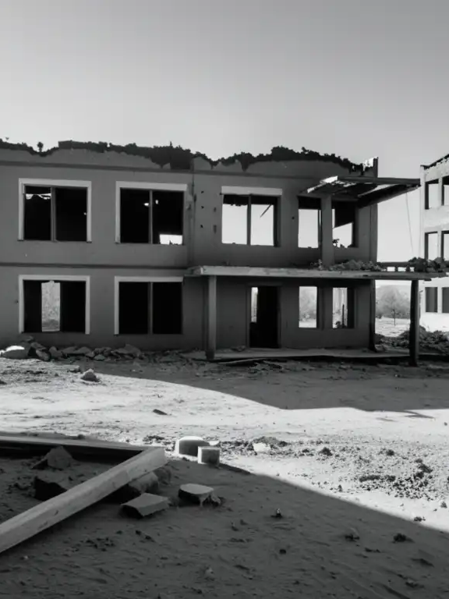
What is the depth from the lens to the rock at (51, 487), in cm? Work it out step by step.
Opposite edges: (32, 486), (70, 486)
True size parallel to the image plane: about 32.4 cm
Size in the image = 70 - 32 = 38 px
Focal length: about 580 px
Distance from the camera = focal length * true size / size in the image = 580 * 32.4 / 38 = 494.5 cm
